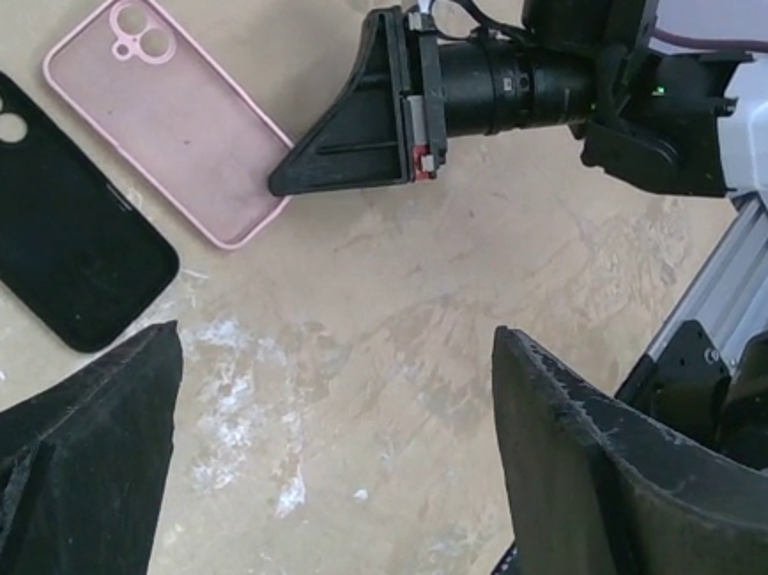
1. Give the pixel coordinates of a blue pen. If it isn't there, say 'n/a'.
n/a
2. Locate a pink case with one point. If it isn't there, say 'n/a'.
161,122
